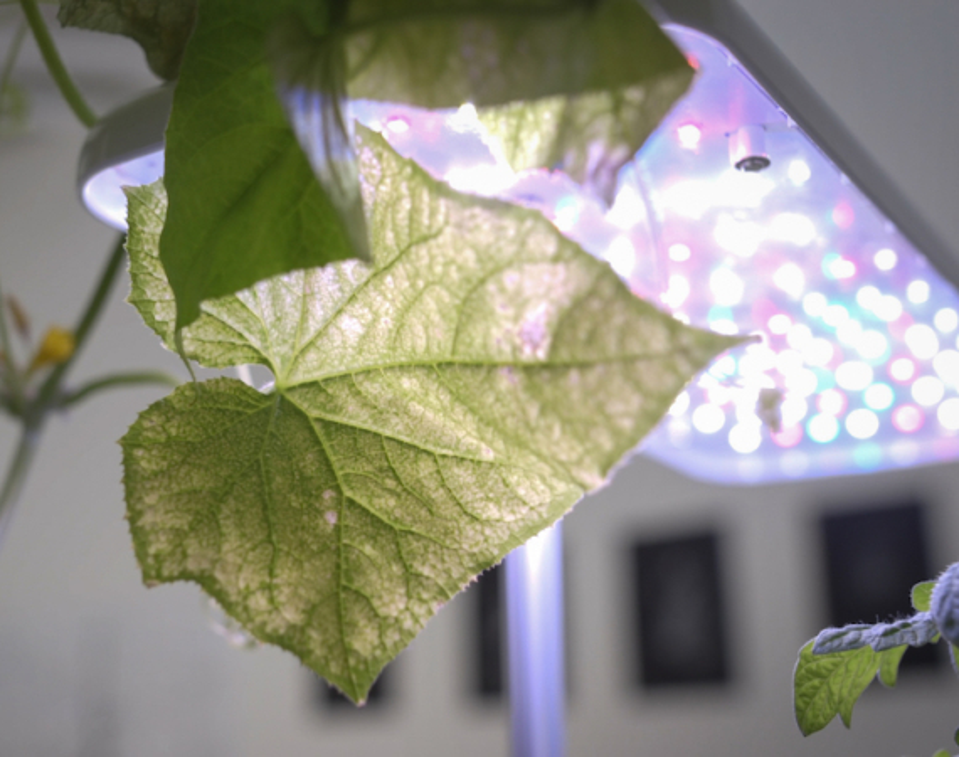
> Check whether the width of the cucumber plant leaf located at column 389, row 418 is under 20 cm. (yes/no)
yes
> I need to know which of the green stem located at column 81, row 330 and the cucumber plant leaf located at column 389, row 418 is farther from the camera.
the green stem
